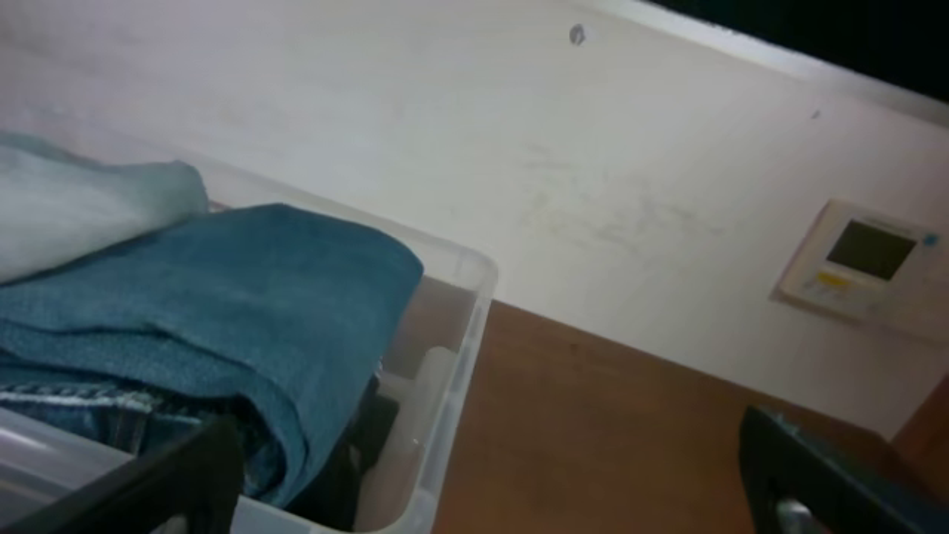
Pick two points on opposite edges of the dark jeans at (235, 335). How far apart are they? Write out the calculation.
Real size ≈ 17.4 cm
Edge pixels: (52, 269), (368, 383)
Size in pixels = sqrt((368 - 52)^2 + (383 - 269)^2) = 336 px
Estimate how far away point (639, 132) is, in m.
0.559
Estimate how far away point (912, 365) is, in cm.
61.3
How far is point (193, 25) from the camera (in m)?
0.582
